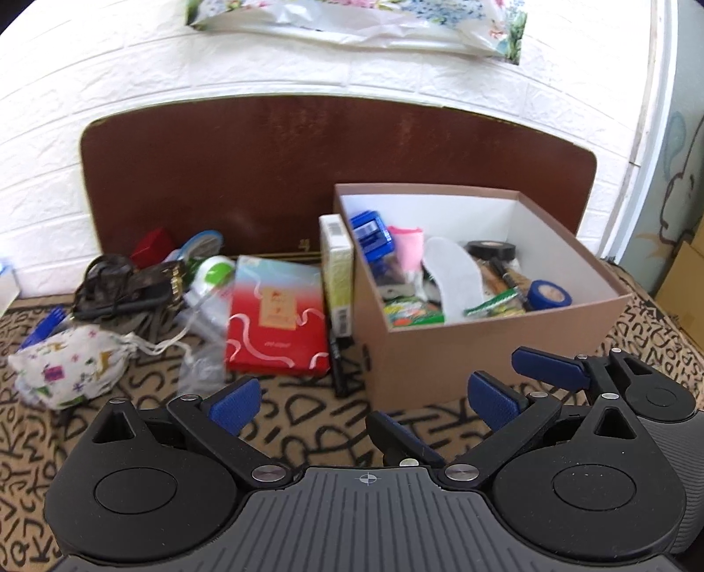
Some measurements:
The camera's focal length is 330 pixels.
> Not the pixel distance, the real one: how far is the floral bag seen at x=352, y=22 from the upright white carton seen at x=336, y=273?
30.5 centimeters.
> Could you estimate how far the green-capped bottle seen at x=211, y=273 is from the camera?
35.8 centimeters.
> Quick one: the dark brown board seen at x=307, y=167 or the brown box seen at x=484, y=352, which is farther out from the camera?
The dark brown board.
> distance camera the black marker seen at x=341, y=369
31.6 centimeters.
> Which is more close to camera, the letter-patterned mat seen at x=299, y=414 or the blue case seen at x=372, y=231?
The letter-patterned mat.
